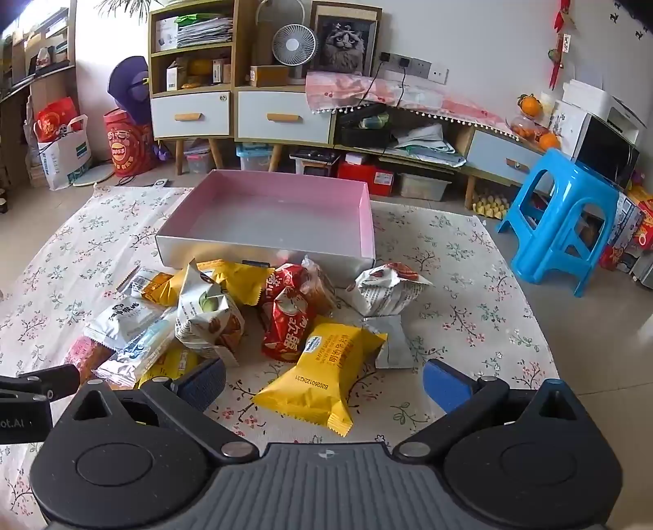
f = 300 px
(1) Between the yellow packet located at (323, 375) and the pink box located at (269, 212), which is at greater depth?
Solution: The pink box is further.
